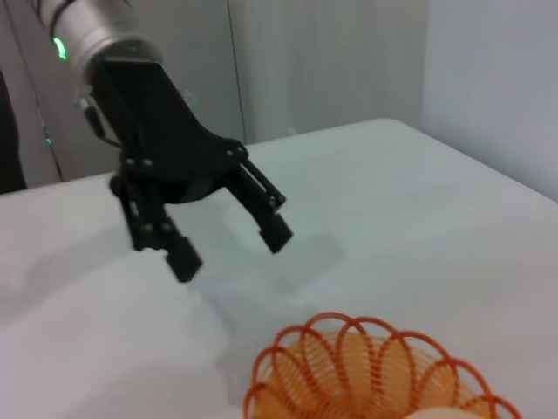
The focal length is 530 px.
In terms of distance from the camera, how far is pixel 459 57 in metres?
0.746

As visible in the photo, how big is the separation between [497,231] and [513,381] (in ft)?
0.679

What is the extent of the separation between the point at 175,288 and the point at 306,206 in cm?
19.5

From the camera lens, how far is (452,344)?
1.351 feet

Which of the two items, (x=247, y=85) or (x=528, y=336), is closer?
(x=528, y=336)

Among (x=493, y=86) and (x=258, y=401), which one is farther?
(x=493, y=86)

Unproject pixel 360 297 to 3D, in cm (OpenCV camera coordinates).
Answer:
(6.7, 7.6, 46.6)

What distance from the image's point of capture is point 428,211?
23.30 inches

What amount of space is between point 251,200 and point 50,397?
8.13 inches

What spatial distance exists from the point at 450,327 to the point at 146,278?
278 mm

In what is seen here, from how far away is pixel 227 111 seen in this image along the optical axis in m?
2.292

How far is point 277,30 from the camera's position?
5.522ft

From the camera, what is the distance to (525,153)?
2.168ft

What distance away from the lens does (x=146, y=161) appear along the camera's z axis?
0.308 meters

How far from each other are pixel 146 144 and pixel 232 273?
219mm

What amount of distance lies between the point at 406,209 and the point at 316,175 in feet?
0.454

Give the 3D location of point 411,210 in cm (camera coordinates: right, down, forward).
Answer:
(14.3, -0.1, 59.5)

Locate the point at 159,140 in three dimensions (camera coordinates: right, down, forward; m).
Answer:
(-0.075, -0.043, 0.319)

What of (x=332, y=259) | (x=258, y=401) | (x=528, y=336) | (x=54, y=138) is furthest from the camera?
(x=54, y=138)

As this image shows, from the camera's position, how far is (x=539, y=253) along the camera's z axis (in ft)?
1.683

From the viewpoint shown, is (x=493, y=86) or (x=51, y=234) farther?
(x=493, y=86)

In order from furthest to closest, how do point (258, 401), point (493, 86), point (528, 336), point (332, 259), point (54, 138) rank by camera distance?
1. point (54, 138)
2. point (493, 86)
3. point (332, 259)
4. point (528, 336)
5. point (258, 401)

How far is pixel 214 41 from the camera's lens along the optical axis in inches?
83.41
